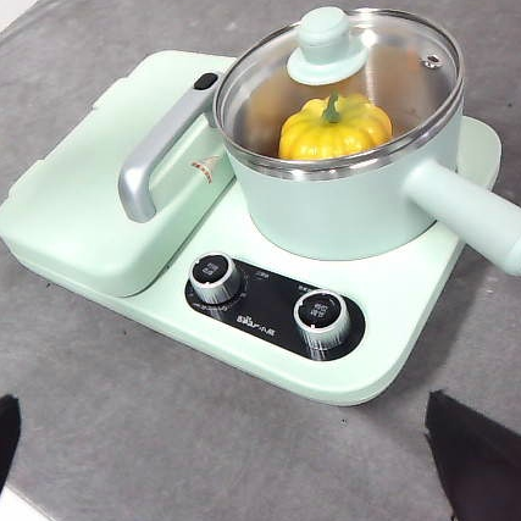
Input: Answer false or true: in the wrist camera view, the gripper is to the left of the lid at (392, 56).
Output: true
Input: Suppose a robot must pull the mint-green base appliance at (64, 223), not push it, so it ends up further off-centre in the image. Which side of the mint-green base appliance at (64, 223) should the gripper hold, right or left?
Output: left
Input: In the horizontal range covered by the mint-green base appliance at (64, 223) and the lid at (392, 56), is the mint-green base appliance at (64, 223) at the right or left end?
Output: left
